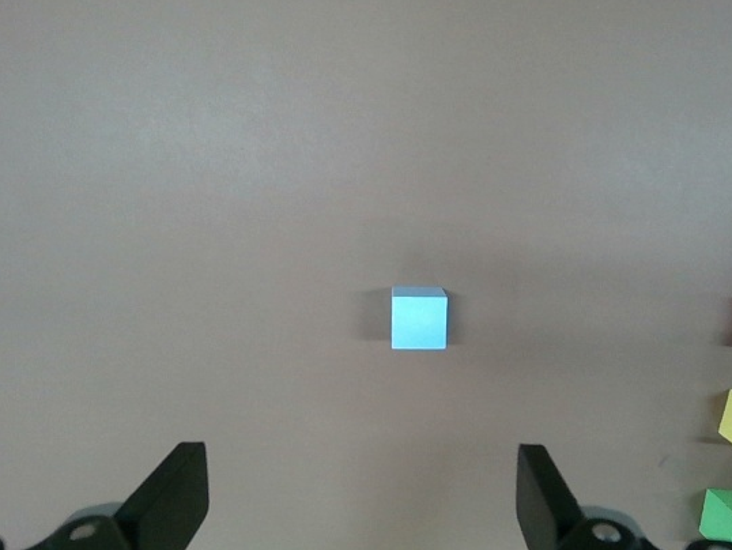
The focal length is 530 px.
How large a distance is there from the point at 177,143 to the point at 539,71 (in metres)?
0.421

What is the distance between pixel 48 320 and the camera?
2.135ft

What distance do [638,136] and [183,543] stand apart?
2.067 feet

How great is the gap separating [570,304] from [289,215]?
35.5cm

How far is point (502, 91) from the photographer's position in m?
0.593

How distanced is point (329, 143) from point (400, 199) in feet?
0.338

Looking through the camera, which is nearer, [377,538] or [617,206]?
[617,206]

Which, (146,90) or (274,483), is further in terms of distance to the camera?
(274,483)

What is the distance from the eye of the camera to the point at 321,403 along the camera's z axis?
0.658m

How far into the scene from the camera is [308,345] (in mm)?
647

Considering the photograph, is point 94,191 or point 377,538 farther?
point 377,538

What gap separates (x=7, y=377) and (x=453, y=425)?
0.552 m

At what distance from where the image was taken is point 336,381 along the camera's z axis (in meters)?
0.653

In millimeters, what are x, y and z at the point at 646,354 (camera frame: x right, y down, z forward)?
(351, 100, 637)

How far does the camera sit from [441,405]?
654 mm

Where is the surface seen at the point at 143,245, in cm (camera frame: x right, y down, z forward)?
(-26.1, -3.4, 63.3)

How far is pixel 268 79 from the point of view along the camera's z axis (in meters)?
0.598

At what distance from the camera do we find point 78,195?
0.626 meters

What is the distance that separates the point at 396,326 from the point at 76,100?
440 millimetres

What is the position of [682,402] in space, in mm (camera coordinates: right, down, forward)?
(403, 162, 645)

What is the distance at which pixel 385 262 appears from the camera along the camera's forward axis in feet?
2.060
